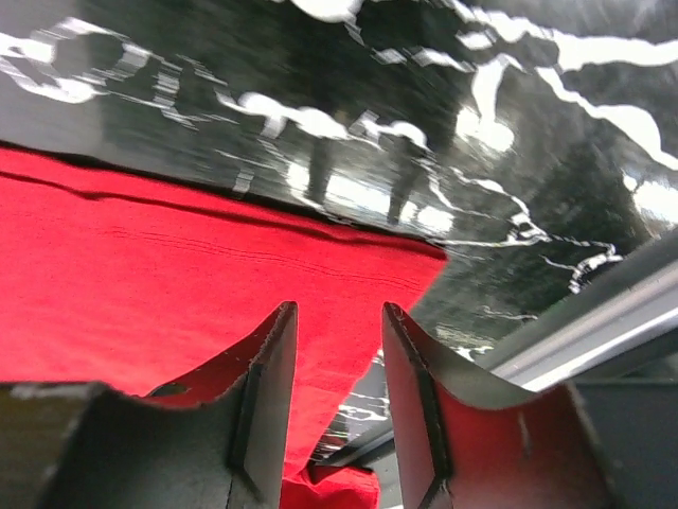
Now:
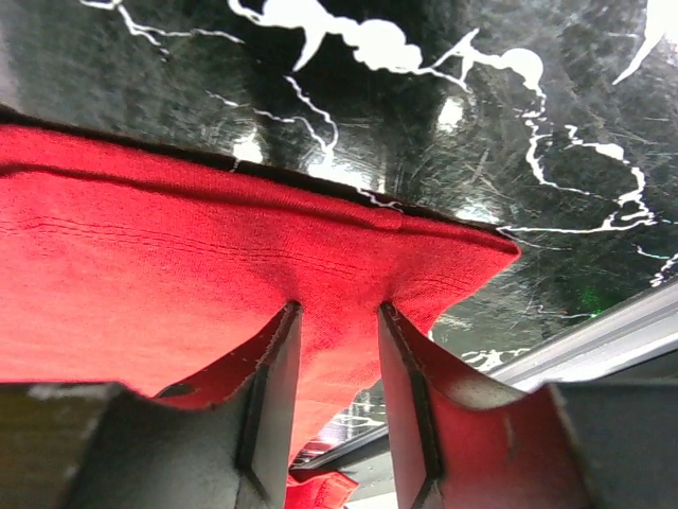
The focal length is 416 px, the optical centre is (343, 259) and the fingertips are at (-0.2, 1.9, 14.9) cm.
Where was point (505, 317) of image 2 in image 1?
[461, 316]
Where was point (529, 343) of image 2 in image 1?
[490, 341]
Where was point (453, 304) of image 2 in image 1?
[413, 303]
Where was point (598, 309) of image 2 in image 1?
[536, 311]
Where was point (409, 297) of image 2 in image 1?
[375, 294]
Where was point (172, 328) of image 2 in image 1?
[202, 314]
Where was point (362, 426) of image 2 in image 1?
[368, 420]
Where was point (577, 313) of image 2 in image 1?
[520, 314]
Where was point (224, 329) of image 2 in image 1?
[240, 317]
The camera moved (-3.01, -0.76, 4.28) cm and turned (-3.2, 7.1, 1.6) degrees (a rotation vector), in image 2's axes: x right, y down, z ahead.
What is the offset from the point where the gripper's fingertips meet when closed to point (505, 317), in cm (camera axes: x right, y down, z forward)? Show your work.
In image 1: (461, 316)
Lens distortion: small
With the camera's turn undone = (461, 316) rotated by (3.2, -7.1, -1.6) degrees = (408, 289)
Disparity in x = 408 - 505 = -97 px
Pixels from centre = 408 - 343 = 65 px
Depth = (focal length * move right - pixels from centre * move ahead) / disparity = (416 * (-3.01) - 65 * 4.28) / (-97) = (-1252.16 - 278.2) / (-97) = -1530.36 / (-97) = 15.8 cm
Right of the camera = (x - centre x) * depth / focal length = (505 - 343) * 15.8 / 416 = 6.2 cm
Down from the camera = (y - centre y) * depth / focal length = (317 - 259) * 15.8 / 416 = 2.2 cm
From the fingertips = (right, down, depth) - fingertips = (6.2, 2.2, 15.8) - (-0.2, 1.9, 14.9) = (6.4, 0.3, 0.9) cm
Between the fingers? no
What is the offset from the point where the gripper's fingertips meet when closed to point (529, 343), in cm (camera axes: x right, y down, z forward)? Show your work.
In image 1: (490, 341)
Lens distortion: small
With the camera's turn undone = (490, 341) rotated by (3.2, -7.1, -1.6) degrees = (435, 311)
Disparity in x = 435 - 529 = -94 px
Pixels from centre = 435 - 343 = 92 px
Depth = (focal length * move right - pixels from centre * move ahead) / disparity = (416 * (-3.01) - 92 * 4.28) / (-94) = (-1252.16 - 393.76) / (-94) = -1645.92 / (-94) = 17.5 cm
Right of the camera = (x - centre x) * depth / focal length = (529 - 343) * 17.5 / 416 = 7.8 cm
Down from the camera = (y - centre y) * depth / focal length = (343 - 259) * 17.5 / 416 = 3.5 cm
From the fingertips = (right, down, depth) - fingertips = (7.8, 3.5, 17.5) - (-0.2, 1.9, 14.9) = (8.0, 1.6, 2.6) cm
Between the fingers? no
